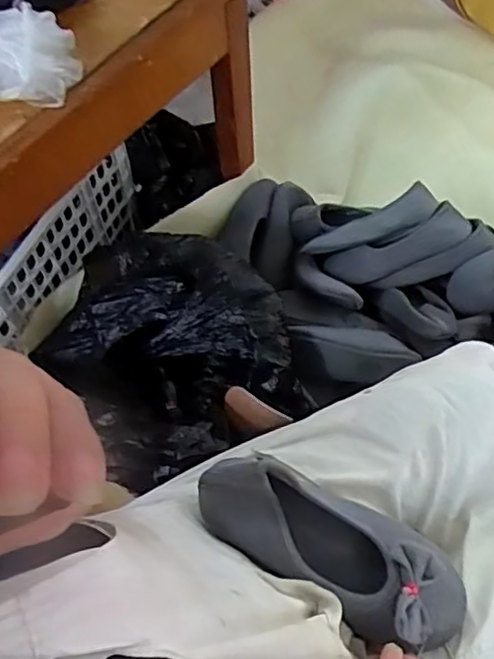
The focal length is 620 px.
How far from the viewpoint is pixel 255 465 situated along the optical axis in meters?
0.492

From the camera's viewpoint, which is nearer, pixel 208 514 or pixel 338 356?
pixel 208 514

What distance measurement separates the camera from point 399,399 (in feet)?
1.923

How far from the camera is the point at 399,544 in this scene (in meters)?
0.499

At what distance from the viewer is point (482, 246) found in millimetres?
969

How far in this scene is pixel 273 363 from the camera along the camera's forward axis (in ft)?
2.836

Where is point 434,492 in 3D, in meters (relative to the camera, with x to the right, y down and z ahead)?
(0.178, 0.155, 0.576)

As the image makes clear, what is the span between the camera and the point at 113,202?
3.731 feet

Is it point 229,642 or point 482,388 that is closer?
point 229,642

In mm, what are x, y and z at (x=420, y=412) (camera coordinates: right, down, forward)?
(165, 79, 578)

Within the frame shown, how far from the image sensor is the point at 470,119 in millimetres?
1272

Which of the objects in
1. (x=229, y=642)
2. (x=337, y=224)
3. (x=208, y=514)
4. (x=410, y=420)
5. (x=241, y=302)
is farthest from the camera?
(x=337, y=224)

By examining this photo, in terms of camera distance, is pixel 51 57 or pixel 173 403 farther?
pixel 173 403

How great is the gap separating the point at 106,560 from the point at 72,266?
834 mm

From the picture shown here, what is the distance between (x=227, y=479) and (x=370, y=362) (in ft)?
1.580

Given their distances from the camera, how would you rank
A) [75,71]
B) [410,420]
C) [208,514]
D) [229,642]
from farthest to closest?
1. [75,71]
2. [410,420]
3. [208,514]
4. [229,642]

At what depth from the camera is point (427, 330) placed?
951mm

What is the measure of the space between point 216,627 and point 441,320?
0.682m

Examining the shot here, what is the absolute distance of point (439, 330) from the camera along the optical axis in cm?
94.5

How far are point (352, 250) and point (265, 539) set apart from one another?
2.023ft

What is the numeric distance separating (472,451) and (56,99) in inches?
20.81

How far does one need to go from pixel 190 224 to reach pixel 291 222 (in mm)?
172

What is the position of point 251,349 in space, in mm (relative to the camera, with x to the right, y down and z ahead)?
(7, 29, 893)
